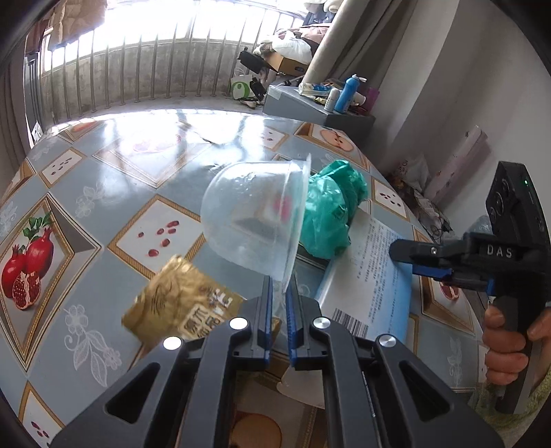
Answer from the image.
Roughly how far is the round table at (103, 179) from the grey cabinet at (310, 107) in the actual scene?
(1) 31.1 inches (2) 67.8 inches (3) 147.6 inches (4) 321.7 inches
Answer: 1
What is the distance between the camera and the round table at (103, 179)?
(1) 6.3 inches (2) 3.0 inches
Answer: 1
In terms of distance from the camera, does the crumpled green plastic bag at (331, 214) exceed the grey cabinet at (310, 107)?
(1) No (2) Yes
Answer: 1
between the spot at pixel (425, 95) and the spot at pixel (439, 114) which is further from camera
(1) the spot at pixel (425, 95) (2) the spot at pixel (439, 114)
Answer: 2
Along the viewing direction, how far away is the spot at pixel (275, 62)?
(1) 41.9 inches (2) 22.8 inches (3) 12.3 inches (4) 77.3 inches
Answer: 1
Estimate the camera's range to the spot at pixel (411, 196).
(1) 78.4 inches (2) 11.9 inches (3) 22.3 inches (4) 41.8 inches
Answer: 4
What's the camera depth reading for the spot at pixel (172, 141)?
(1) 26.4 inches (2) 15.2 inches (3) 5.1 inches (4) 8.8 inches
Answer: 4
